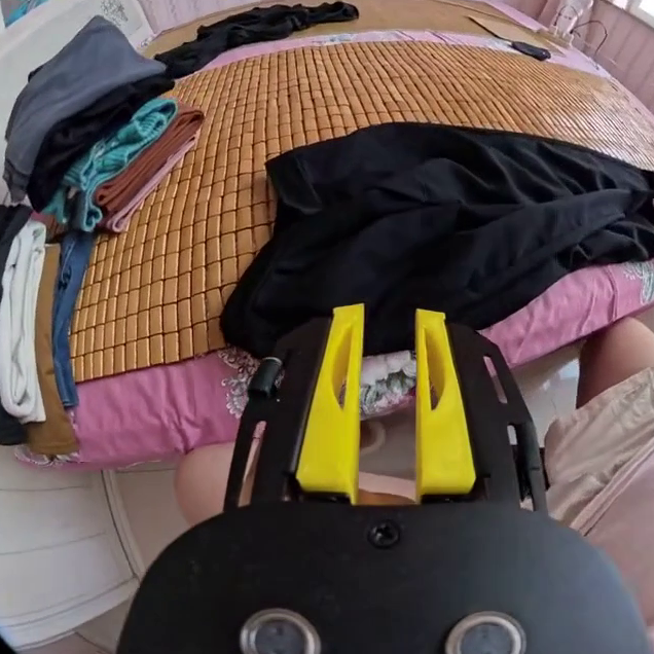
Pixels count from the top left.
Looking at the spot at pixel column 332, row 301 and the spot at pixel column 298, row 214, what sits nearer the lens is the spot at pixel column 332, row 301.
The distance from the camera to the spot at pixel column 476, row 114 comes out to 495 mm.
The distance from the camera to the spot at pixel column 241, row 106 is 570 mm.
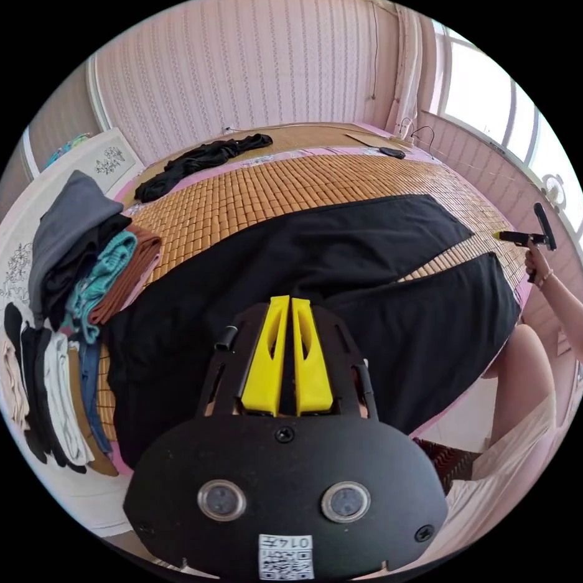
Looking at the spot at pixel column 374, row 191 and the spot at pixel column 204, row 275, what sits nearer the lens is the spot at pixel column 204, row 275.
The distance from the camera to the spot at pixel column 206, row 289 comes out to 324 mm.
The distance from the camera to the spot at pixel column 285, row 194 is 518 mm.
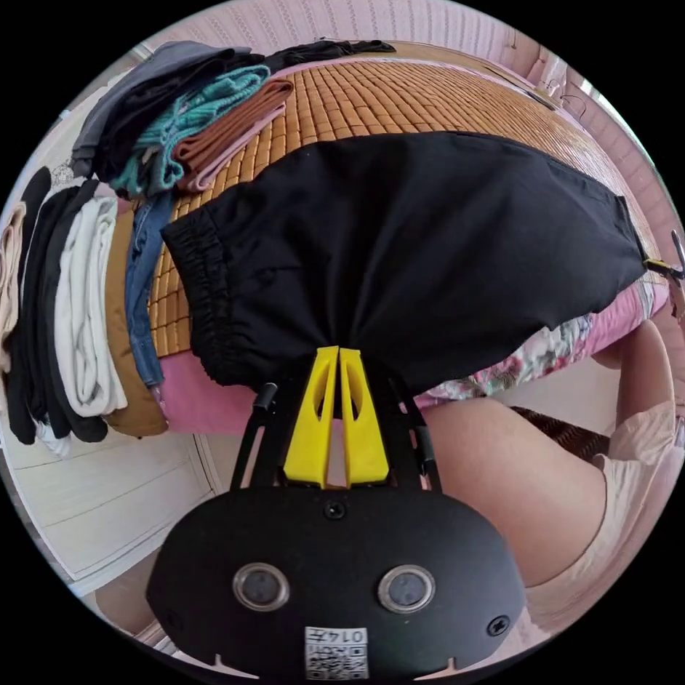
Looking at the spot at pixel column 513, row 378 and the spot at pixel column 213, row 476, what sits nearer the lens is the spot at pixel column 513, row 378.
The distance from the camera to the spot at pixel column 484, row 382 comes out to 199 mm.
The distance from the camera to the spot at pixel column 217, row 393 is 222 mm.
